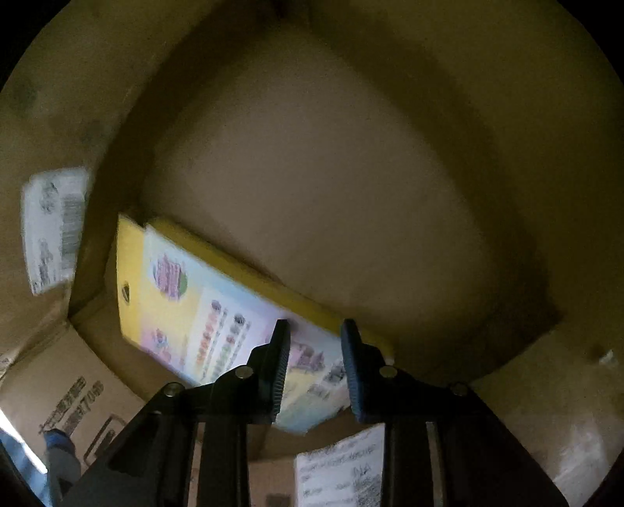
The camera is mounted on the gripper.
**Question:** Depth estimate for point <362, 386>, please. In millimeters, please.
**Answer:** Roughly 70 millimeters

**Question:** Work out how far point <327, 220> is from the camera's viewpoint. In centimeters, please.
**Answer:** Roughly 11.2 centimeters

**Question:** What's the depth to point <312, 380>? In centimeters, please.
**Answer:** Roughly 14.3 centimeters

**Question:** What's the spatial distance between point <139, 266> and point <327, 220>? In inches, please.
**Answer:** Roughly 4.7 inches

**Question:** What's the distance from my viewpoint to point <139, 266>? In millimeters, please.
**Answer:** Roughly 123 millimeters

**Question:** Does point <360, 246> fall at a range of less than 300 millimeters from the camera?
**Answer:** Yes

